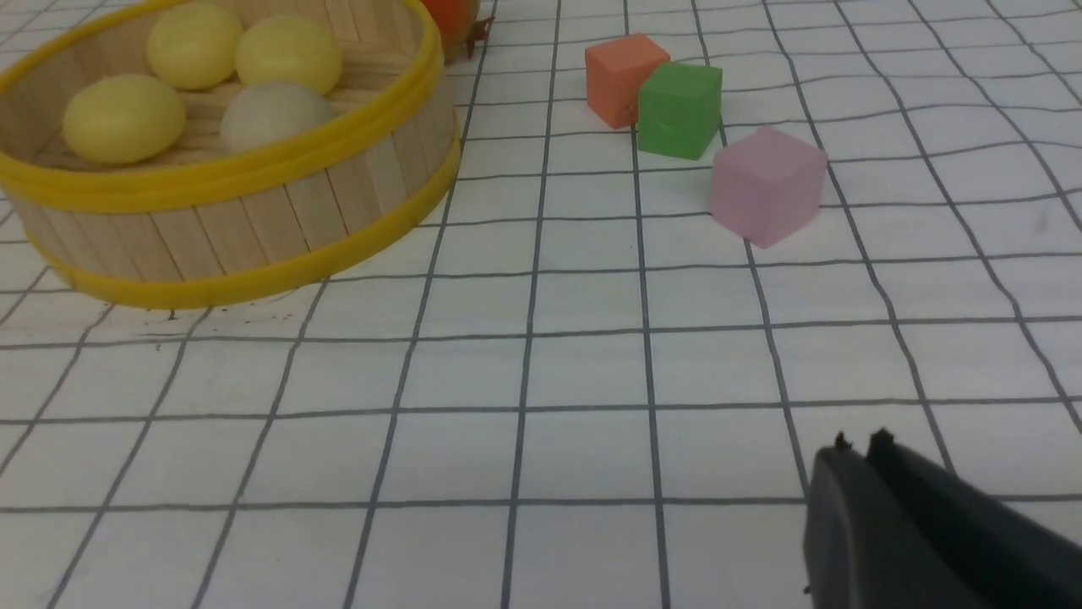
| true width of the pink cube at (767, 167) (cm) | 5.3 |
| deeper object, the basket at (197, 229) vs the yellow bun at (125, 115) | yellow bun |
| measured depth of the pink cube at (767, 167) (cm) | 33.5 |
